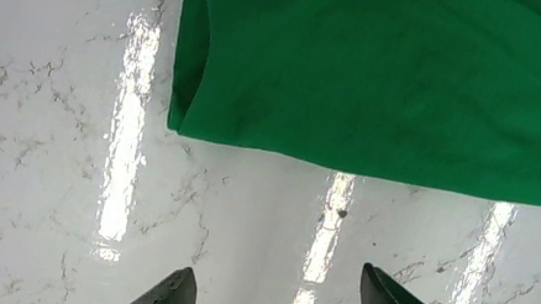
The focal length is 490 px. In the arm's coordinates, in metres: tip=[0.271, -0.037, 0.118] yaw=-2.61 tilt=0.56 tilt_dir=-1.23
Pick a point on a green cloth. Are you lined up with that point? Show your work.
Green cloth: at (476, 57)
Going straight down, the gripper lands at: (254, 188)
Gap right in the image ~ 0.109 m
Gap up in the image ~ 0.063 m
Image right, in the arm's axes = (cos(yaw), sin(yaw)) = (cos(-2.61), sin(-2.61)) = (-0.862, -0.507)
Image up, in the arm's axes = (-sin(yaw), cos(yaw)) = (0.507, -0.862)
Move = gap right * image right + gap up * image up = 0.109 * (-0.862, -0.507) + 0.063 * (0.507, -0.862) = (-0.062, -0.110) m
Goal = tip + move = (0.271, -0.037) + (-0.062, -0.110) = (0.209, -0.147) m
Distance to move = sqrt((-0.062)**2 + (-0.110)**2) = 0.126 m
Lined up (within 0.02 m)? 0.126 >= 0.02, so no
